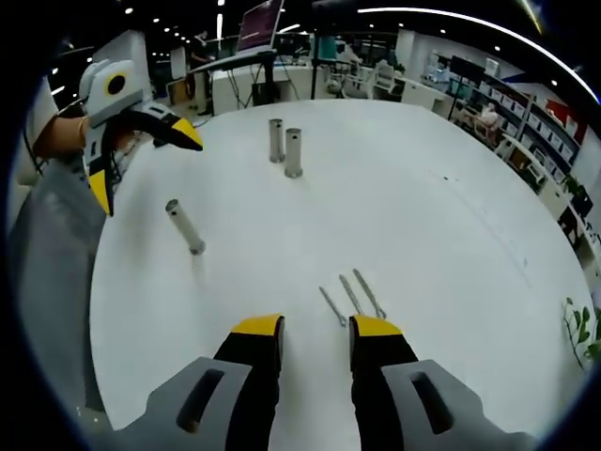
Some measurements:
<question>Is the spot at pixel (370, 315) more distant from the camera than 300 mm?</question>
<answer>No</answer>
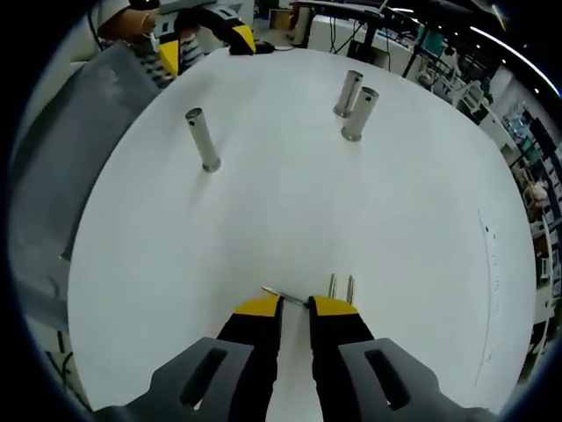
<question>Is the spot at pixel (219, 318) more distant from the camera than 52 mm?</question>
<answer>Yes</answer>
